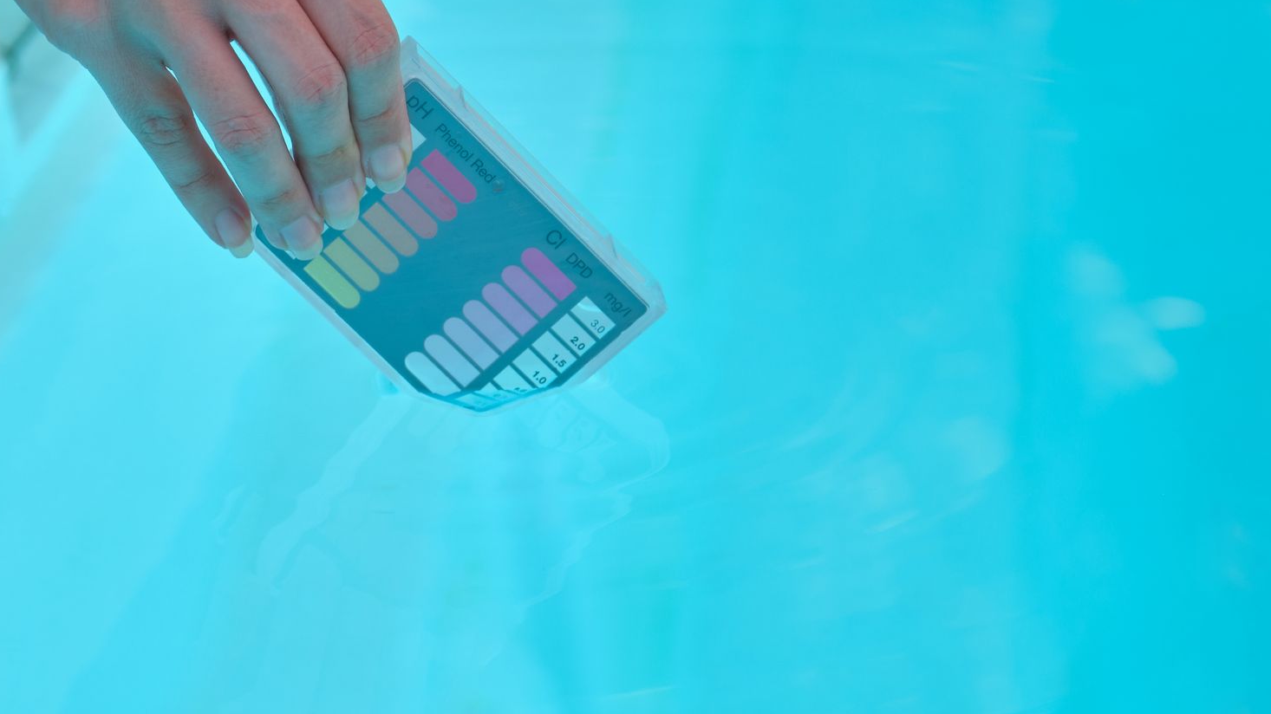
Estimate depth: the plastic test card case.
616 mm.
Which one is deeper in the image, the spot at 456,245 or the spot at 703,185?
The spot at 703,185.
What depth does the camera see the spot at 823,554 at?
627 mm.
Work out how far the spot at 1187,43 is from the camera's viewpoint.
822 mm.
Estimate the distance that separates the spot at 456,245 and the plastic test card case at 475,265.
9 mm.
